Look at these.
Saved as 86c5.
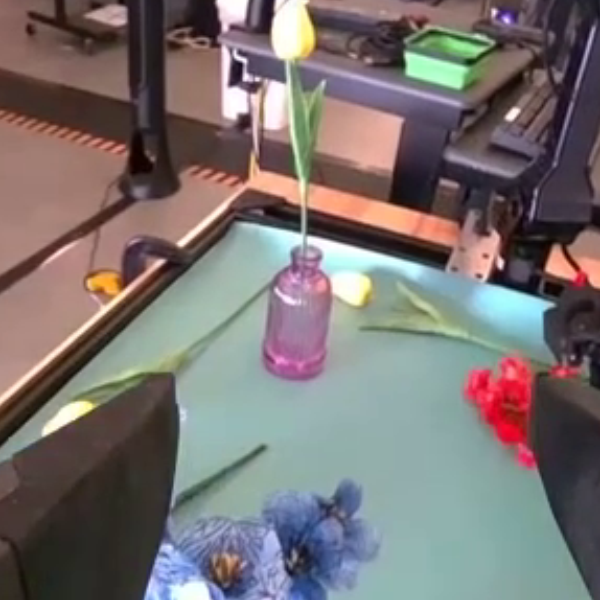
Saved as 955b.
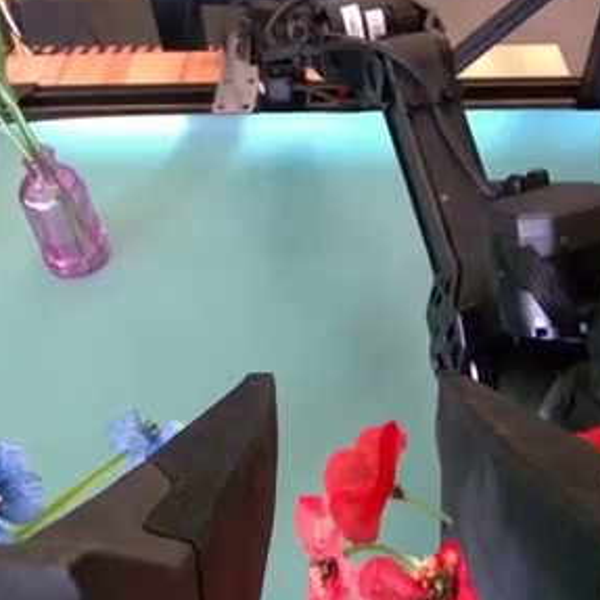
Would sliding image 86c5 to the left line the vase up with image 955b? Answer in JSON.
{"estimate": "yes"}
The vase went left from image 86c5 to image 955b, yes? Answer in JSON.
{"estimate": "yes"}
